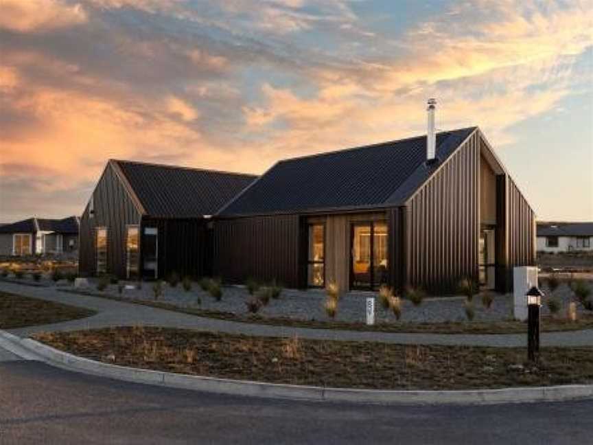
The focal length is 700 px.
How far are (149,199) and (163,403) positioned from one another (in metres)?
25.3

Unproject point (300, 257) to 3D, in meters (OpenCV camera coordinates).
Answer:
(0.16, 1.28, 25.42)

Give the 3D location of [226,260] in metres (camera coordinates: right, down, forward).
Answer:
(-2.90, 1.59, 29.19)

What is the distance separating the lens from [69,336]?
42.8 ft

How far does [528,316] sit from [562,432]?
375 cm

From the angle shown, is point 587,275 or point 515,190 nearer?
point 515,190

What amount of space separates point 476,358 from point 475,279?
13.6m

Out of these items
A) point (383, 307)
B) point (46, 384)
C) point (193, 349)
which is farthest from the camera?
point (383, 307)

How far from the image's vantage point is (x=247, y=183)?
38969mm

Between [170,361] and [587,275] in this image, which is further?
[587,275]

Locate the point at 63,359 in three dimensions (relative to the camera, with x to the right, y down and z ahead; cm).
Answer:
(-365, 215, 1098)

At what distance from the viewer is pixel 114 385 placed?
9.22 meters

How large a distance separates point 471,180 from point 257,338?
13.8 meters

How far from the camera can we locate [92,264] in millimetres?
35125

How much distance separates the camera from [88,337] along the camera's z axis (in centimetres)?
1303

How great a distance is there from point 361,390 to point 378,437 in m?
1.90

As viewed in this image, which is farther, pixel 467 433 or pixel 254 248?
pixel 254 248

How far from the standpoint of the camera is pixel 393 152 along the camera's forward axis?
26078 mm

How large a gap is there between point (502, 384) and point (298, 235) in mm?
16624

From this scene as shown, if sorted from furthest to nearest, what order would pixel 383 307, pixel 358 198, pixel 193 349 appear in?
pixel 358 198 > pixel 383 307 > pixel 193 349

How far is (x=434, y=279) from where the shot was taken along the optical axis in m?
22.6

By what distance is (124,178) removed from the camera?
3309 cm

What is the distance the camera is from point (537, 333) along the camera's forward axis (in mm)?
10836
